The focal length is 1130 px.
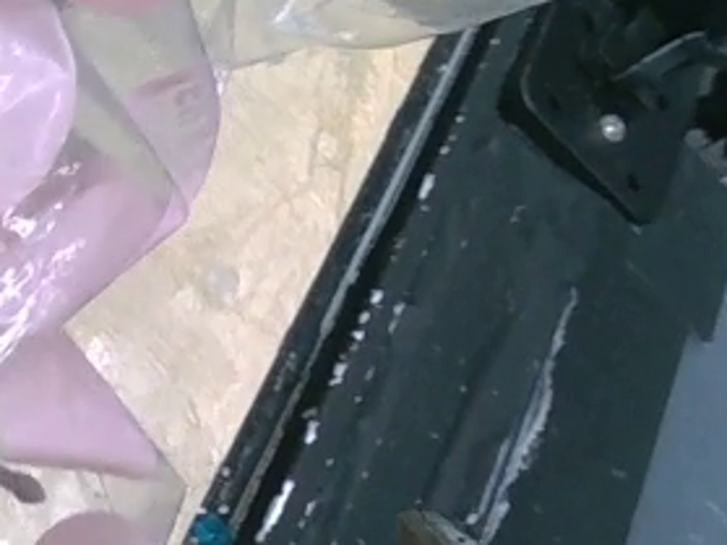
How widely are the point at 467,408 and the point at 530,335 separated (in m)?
0.04

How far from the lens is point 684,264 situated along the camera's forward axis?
15.97 inches

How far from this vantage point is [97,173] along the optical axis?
0.12 metres

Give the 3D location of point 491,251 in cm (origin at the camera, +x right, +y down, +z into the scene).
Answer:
(3.7, -0.6, 35.1)

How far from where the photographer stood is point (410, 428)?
1.020 feet

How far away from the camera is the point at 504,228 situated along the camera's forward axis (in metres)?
0.36

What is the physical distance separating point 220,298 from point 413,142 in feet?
0.30

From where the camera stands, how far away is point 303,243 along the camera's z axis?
31.0cm

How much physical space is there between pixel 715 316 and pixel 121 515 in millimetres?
239

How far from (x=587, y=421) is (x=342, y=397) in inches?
3.57

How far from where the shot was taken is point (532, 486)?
330 millimetres

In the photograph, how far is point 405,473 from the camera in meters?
0.30

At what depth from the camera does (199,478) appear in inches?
10.58

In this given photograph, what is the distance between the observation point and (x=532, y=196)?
0.37 meters

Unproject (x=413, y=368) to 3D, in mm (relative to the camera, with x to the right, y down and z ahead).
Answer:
(12, 27, 318)

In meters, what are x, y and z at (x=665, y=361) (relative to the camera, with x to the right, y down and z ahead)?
(0.096, 0.030, 0.385)

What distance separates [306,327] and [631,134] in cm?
15.0

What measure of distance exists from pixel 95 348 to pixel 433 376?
104mm
